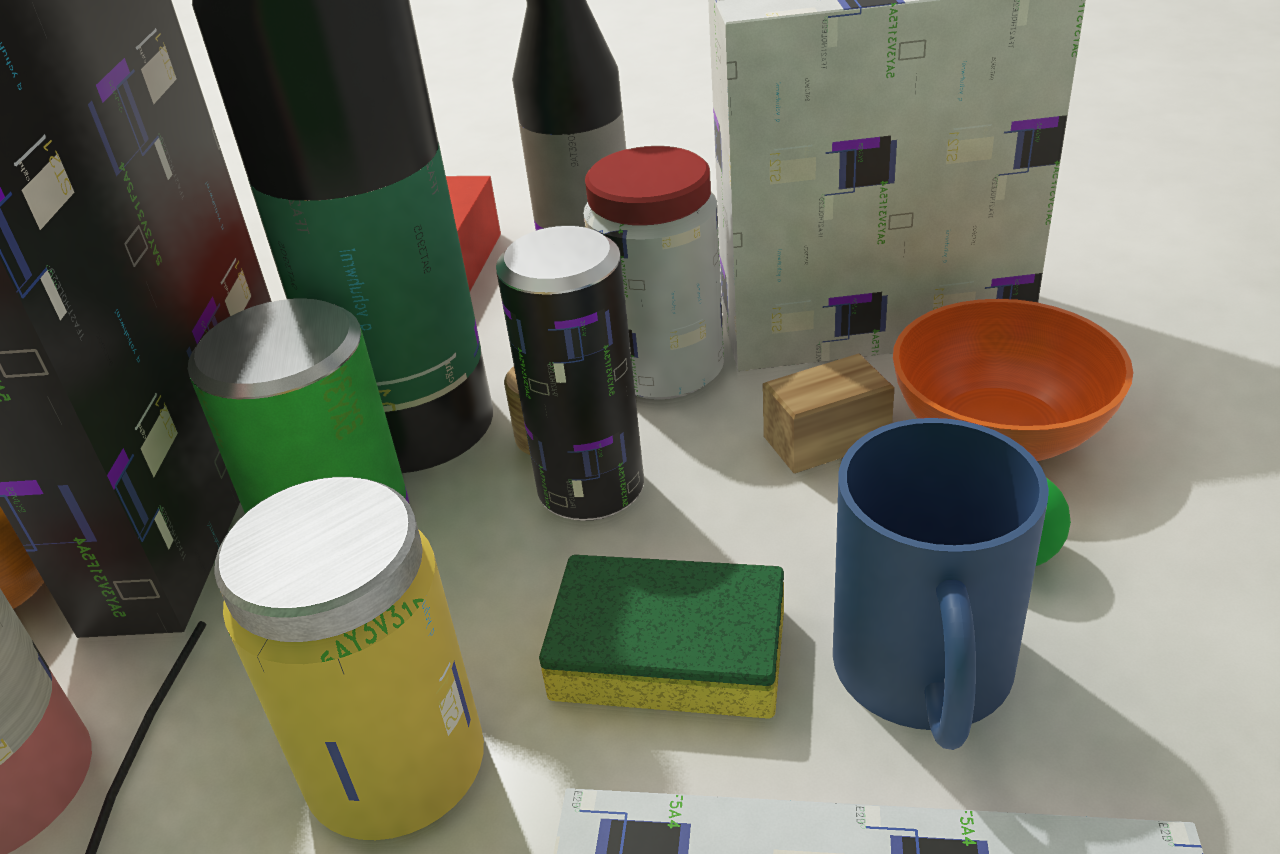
For this image, determine the depth of the mug at <923, 580>. Round it. Answer: Around 38 centimeters
Is the can at <293, 399> less than 22 centimeters from the camera? (yes/no) Answer: No
Let me know the depth of the sponge at <666, 635>. Round it. Answer: Around 44 centimeters
Distance, the can at <293, 399> to pixel <1242, 167>? Round it. Answer: Around 65 centimeters
Distance of pixel <1242, 167> from the lens? Round it. Answer: Around 76 centimeters
What's the range from the camera to pixel <69, 313>? Round it. Answer: Around 42 centimeters
Give me the depth of pixel <883, 17>. Round it. Answer: Around 51 centimeters
Checking: how far is pixel <810, 605> from my camera right now? Round it. Answer: Around 48 centimeters
